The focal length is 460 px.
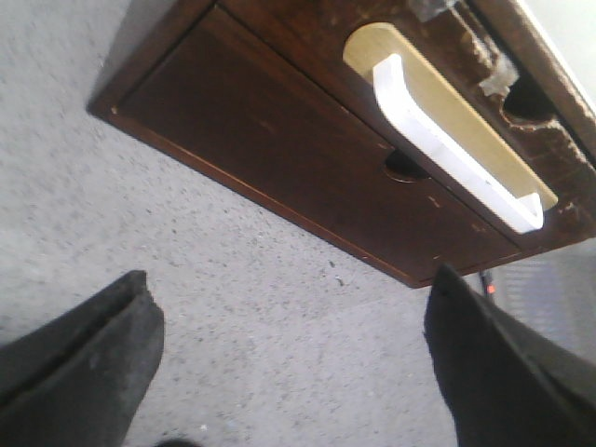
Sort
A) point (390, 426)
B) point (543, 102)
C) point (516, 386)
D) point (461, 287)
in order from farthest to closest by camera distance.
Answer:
point (390, 426) > point (543, 102) > point (461, 287) > point (516, 386)

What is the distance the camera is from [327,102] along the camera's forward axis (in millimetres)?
258

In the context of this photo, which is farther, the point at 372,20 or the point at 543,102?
the point at 543,102

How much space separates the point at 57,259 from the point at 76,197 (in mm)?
37

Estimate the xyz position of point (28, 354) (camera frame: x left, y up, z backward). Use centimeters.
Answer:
(4.2, -2.3, -7.1)

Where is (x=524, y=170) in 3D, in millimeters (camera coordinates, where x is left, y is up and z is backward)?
(-144, 20, -292)

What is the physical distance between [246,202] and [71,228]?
12.9 centimetres

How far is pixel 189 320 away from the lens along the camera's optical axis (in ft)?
0.893

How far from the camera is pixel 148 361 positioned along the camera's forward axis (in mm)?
104

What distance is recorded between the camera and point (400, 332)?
42.1 cm

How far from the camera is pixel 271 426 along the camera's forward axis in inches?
11.32

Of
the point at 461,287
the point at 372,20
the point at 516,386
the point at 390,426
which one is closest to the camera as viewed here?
the point at 516,386

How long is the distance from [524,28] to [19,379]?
9.24 inches

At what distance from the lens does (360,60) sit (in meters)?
0.230

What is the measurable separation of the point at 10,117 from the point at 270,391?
22.0 cm

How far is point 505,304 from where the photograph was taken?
0.609 m

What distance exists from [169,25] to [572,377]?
0.722 ft

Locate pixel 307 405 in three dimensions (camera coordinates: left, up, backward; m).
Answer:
(-0.006, -0.138, -0.313)

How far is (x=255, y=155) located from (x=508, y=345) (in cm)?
23.5

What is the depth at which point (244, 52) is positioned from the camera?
233mm

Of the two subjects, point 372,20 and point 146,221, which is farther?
point 146,221

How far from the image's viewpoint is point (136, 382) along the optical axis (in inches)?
3.92

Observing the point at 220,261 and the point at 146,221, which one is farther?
the point at 220,261
